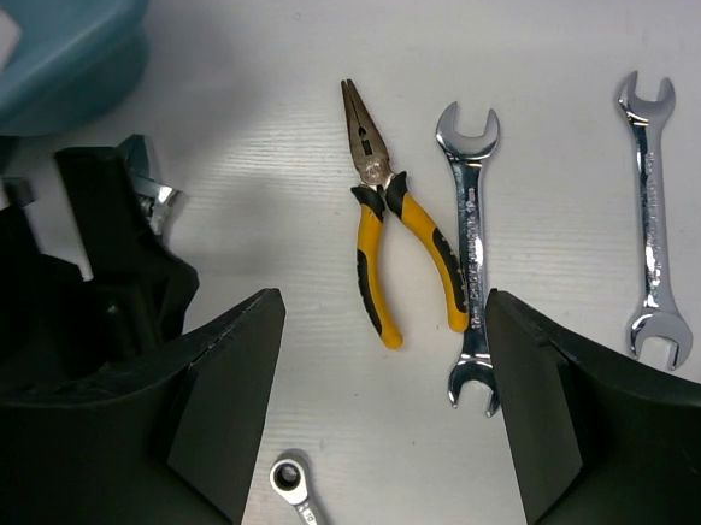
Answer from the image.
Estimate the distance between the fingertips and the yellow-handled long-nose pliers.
Around 5.4in, I'd say.

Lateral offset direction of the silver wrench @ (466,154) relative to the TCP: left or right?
Right, no doubt.

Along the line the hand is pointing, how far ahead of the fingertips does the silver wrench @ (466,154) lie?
About 5.4in along the axis.

